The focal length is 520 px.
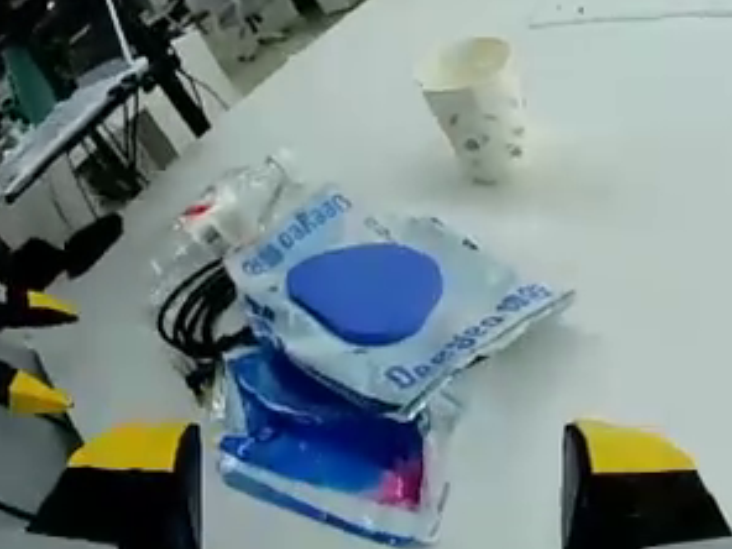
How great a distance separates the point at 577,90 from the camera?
374 mm

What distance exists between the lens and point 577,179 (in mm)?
308

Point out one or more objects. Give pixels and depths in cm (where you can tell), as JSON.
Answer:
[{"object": "cup", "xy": [478, 102], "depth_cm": 29.4}, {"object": "cable", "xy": [191, 315]}, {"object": "packets", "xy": [384, 320], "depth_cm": 25.0}]

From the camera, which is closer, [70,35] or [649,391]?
[649,391]

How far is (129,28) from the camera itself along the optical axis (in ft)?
2.340

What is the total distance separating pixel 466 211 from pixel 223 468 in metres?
0.218

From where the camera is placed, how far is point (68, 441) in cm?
37.4

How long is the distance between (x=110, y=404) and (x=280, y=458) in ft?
0.631

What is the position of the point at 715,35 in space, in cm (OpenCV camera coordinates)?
(29.6, -18.8, 33.1)

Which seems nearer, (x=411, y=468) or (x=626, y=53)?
(x=411, y=468)

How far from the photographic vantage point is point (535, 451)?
0.206 meters

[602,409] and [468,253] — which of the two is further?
[468,253]

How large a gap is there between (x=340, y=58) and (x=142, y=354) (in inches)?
20.14

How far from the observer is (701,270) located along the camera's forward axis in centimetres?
21.9

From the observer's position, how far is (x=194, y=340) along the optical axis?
13.72 inches

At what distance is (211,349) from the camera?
32.8 cm

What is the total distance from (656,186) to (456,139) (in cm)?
13.2

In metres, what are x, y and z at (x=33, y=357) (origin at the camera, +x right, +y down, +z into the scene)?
(-0.364, 0.105, 0.489)
